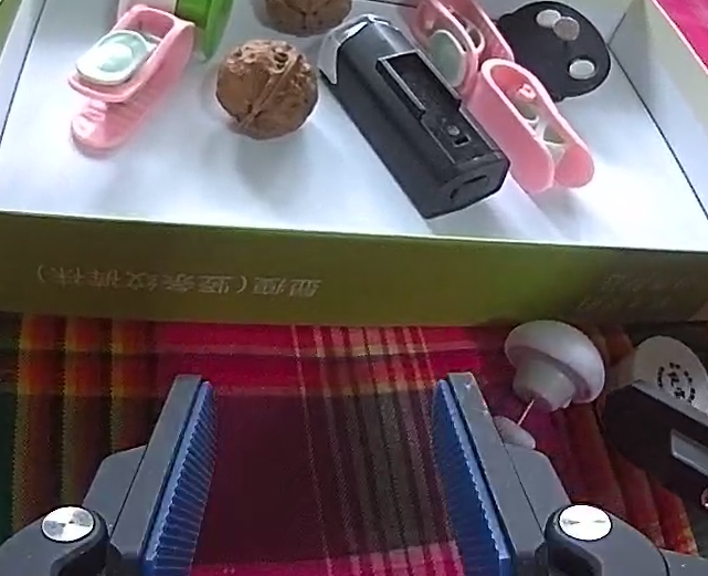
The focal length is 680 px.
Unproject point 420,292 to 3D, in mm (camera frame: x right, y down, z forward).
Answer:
(15, 1, 153)

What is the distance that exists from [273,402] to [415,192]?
7.4 cm

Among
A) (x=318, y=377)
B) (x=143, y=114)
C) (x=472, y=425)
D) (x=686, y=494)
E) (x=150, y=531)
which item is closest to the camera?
(x=150, y=531)

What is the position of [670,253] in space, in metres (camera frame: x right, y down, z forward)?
(0.080, -0.007, 0.158)

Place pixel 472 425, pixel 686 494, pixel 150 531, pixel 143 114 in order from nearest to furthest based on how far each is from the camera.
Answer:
pixel 150 531
pixel 472 425
pixel 686 494
pixel 143 114

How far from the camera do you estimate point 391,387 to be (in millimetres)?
159

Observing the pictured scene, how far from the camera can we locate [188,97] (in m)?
0.192

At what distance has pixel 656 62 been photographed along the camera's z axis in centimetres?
25.3

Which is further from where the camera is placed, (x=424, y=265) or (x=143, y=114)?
(x=143, y=114)

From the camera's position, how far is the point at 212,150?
7.21 inches

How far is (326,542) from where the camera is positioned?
135 millimetres

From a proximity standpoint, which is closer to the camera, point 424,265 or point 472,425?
point 472,425

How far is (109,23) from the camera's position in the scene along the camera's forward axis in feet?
0.663

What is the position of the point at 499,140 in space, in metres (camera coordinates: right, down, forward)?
(0.047, -0.046, 0.210)

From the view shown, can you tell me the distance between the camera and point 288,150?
0.628 ft

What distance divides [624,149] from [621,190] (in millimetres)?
25

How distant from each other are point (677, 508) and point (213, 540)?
0.118m

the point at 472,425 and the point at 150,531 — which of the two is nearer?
the point at 150,531

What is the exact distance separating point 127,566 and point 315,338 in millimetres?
90

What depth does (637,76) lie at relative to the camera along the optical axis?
265 mm

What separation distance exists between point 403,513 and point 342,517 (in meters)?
0.014

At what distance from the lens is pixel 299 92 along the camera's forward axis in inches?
7.01

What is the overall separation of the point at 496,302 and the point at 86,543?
0.369ft
